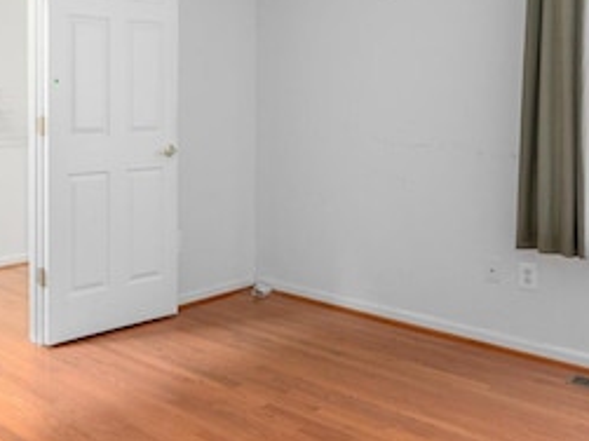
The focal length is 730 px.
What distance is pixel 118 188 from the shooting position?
13.1ft

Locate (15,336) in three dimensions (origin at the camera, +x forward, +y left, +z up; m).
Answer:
(3.89, 1.51, -0.62)

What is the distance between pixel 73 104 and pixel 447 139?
201 cm

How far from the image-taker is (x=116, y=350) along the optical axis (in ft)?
12.3

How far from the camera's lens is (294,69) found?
182 inches

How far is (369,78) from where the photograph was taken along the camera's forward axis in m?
4.28

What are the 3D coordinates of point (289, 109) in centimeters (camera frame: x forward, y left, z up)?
(470, 4, 73)

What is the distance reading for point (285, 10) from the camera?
4625 mm

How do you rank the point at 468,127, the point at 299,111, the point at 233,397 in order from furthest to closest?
1. the point at 299,111
2. the point at 468,127
3. the point at 233,397

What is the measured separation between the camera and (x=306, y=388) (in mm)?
3370

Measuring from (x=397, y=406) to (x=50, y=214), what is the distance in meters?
1.90

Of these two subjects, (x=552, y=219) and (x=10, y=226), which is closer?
(x=552, y=219)

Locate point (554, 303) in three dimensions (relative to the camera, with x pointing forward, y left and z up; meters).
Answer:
(3.80, -1.24, -0.38)

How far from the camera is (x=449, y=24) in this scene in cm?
393

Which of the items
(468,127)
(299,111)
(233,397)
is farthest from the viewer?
(299,111)

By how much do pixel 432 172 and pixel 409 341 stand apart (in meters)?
0.91

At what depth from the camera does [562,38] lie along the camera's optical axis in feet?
11.2

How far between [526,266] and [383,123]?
1.09m

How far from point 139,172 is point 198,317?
94cm

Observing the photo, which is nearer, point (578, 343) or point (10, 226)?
point (578, 343)

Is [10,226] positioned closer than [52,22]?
No

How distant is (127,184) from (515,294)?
2109 millimetres

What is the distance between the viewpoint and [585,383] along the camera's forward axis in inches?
140
